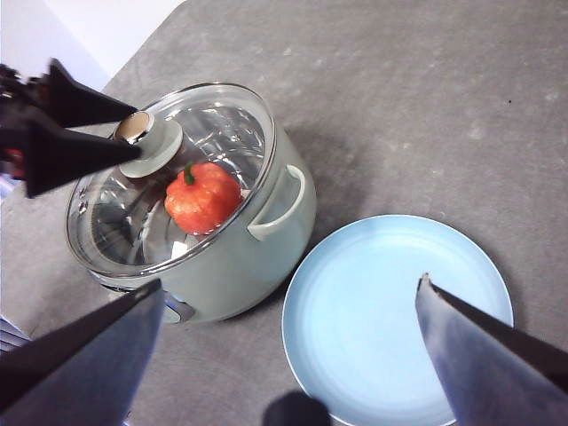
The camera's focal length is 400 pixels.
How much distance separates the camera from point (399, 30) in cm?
Approximately 59.0cm.
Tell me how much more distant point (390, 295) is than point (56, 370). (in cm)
Roughly 30.6cm farther from the camera.
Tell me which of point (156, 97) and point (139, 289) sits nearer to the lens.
Looks like point (139, 289).
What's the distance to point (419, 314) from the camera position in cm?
That's 12.8cm.
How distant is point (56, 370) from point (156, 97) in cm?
Estimated: 75.0cm.
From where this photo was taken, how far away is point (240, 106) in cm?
It's roughly 43.1cm from the lens.
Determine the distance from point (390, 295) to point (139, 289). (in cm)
30.7cm or so.
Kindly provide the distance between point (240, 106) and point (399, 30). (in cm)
30.7cm or so.
